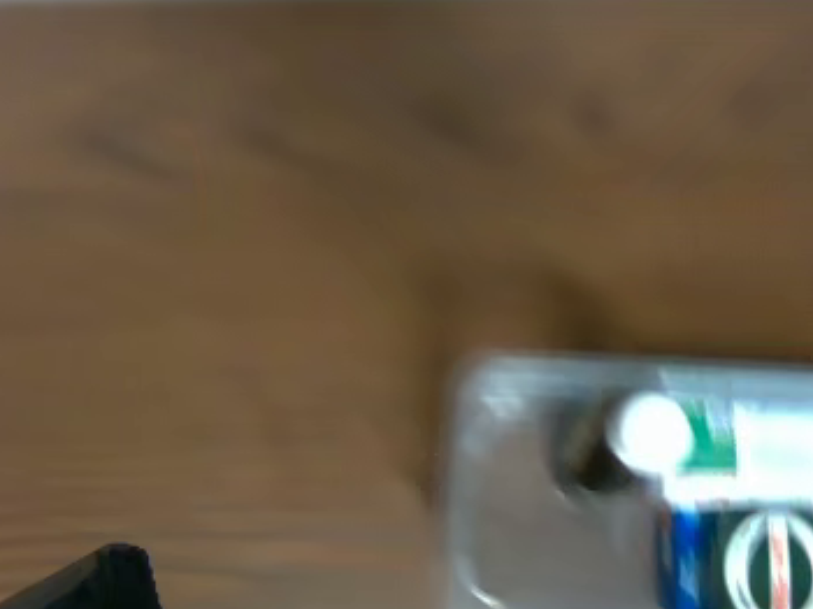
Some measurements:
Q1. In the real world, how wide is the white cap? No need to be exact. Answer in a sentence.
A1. Measured across, the white cap comes to 34 mm.

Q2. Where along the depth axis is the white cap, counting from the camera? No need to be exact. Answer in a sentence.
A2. The estimated depth of the white cap from the camera is 314 mm.

